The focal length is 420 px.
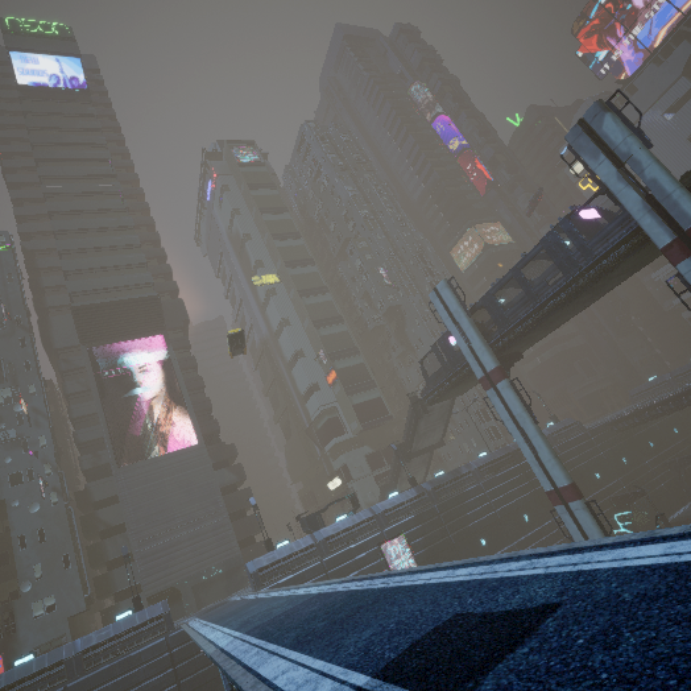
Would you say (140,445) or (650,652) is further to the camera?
(140,445)

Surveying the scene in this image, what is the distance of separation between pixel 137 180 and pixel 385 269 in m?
42.1

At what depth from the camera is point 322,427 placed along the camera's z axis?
6399cm

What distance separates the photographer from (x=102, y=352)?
6159 cm

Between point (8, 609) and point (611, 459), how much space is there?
6249 centimetres

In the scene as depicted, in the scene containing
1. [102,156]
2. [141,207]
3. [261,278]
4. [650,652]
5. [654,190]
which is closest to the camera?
[650,652]

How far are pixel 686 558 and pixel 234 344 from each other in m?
36.7

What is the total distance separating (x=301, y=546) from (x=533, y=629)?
32010 mm

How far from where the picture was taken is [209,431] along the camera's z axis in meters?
48.2

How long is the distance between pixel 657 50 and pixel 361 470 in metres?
83.7

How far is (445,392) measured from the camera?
126ft

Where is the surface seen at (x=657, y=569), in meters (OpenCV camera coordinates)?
(3.25, 2.35, 4.48)

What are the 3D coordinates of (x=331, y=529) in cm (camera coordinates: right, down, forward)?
(-122, 1562, 3458)

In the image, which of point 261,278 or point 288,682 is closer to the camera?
point 288,682

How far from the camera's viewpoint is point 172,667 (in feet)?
83.4

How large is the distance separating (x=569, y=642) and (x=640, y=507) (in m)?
55.6

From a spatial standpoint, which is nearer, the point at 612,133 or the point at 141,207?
the point at 612,133

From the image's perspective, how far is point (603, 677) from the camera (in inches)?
119

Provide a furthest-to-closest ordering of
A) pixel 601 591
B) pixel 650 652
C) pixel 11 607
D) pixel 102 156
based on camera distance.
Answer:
1. pixel 102 156
2. pixel 11 607
3. pixel 601 591
4. pixel 650 652

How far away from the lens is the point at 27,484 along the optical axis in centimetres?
3759

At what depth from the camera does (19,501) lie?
36631 mm

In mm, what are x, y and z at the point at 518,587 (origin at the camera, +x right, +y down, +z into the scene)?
(2362, 3329, 5718)

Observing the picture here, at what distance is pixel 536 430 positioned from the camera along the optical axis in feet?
96.9
